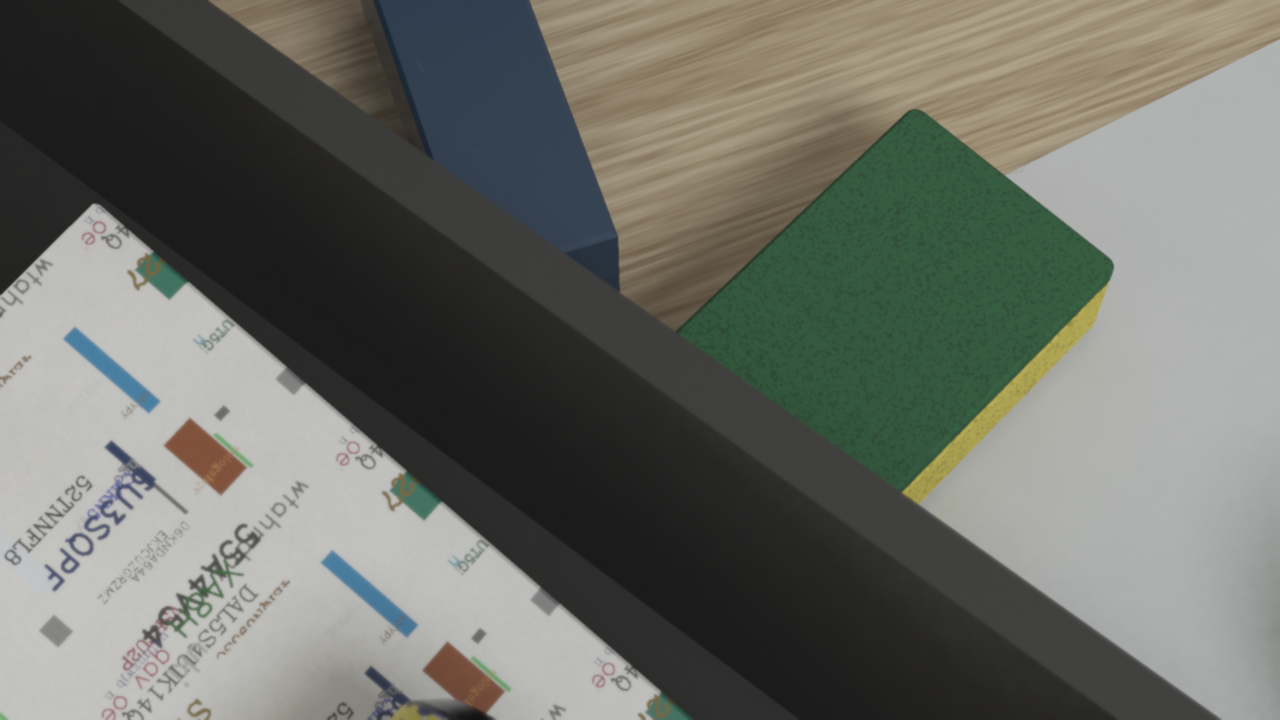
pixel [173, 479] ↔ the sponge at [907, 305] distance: 0.172 meters.
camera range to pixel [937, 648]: 0.440 meters.
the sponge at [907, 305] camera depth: 0.541 meters.
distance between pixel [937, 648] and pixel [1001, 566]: 0.027 meters.
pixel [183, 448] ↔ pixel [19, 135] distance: 0.167 meters.
